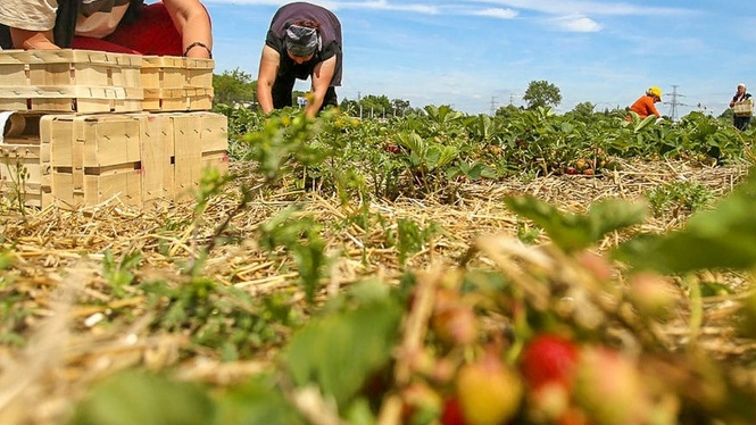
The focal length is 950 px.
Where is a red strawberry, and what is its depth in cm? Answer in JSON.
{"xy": [549, 360], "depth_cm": 42.7}
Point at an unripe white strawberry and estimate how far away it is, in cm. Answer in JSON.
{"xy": [488, 392], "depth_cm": 42.3}
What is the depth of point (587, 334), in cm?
43.9
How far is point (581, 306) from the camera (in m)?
0.441
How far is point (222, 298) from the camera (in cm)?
51.6
